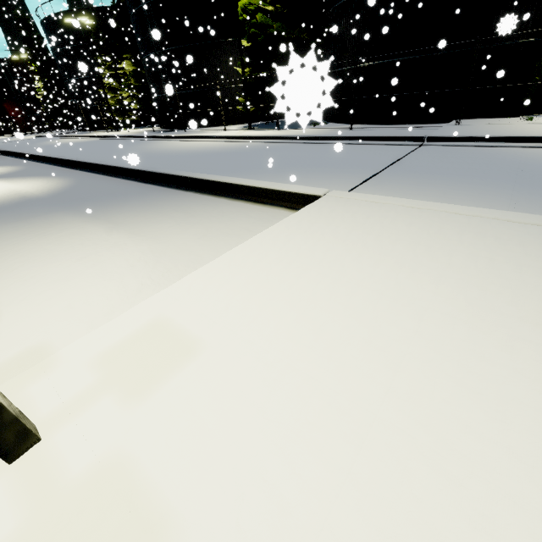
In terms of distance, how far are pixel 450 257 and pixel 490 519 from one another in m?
2.56

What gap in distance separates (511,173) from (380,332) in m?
7.04

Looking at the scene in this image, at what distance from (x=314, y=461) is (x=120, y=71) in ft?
138

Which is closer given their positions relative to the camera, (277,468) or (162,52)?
(277,468)

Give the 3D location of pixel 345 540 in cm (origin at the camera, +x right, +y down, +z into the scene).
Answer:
(35, 126, 127)

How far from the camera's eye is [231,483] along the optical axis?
1500 mm

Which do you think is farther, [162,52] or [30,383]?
[162,52]

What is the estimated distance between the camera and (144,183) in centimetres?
994

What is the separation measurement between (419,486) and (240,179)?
6860 mm

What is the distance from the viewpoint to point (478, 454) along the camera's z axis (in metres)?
1.51

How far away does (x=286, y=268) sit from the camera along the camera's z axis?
331 centimetres

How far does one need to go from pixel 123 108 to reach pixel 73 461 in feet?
142

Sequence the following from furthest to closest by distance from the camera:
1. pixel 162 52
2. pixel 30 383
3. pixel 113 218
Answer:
1. pixel 162 52
2. pixel 113 218
3. pixel 30 383

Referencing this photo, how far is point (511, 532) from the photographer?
1.25 metres

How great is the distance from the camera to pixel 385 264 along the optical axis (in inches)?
125

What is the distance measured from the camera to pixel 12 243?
206 inches

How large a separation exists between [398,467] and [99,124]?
48.7m

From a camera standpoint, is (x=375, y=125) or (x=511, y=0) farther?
(x=375, y=125)

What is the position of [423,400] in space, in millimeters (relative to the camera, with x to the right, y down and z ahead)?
(1011, 860, 1793)

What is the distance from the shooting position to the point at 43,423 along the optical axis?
1.90 metres

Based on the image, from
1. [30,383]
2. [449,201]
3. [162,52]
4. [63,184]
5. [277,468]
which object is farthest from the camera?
[162,52]

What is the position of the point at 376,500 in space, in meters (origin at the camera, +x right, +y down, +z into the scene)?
(0.54, 1.17, 1.38)

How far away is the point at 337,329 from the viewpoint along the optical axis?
2.38 metres
